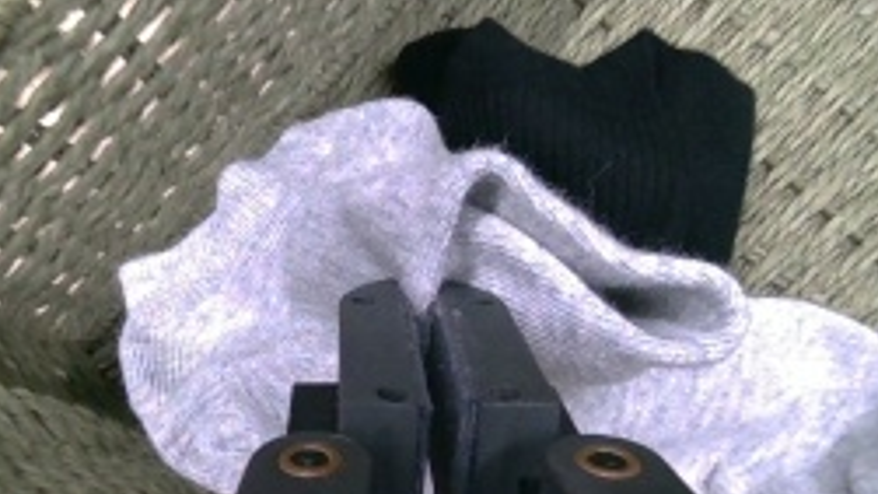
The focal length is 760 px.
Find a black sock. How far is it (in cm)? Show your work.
Pixel: (603, 117)
Edge pixels: (435, 32), (741, 185)
Size in pixels = sqrt((741 - 435)^2 + (185 - 32)^2) = 342 px
Actual size ≈ 9.1 cm
Depth = focal length * actual size / size in pixels = 760 * 9.1 / 342 = 20.2 cm
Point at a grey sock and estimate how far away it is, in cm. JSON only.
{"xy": [253, 296], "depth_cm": 15.2}
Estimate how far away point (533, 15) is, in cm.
22.8
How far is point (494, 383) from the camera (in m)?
0.089
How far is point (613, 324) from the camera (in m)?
0.131
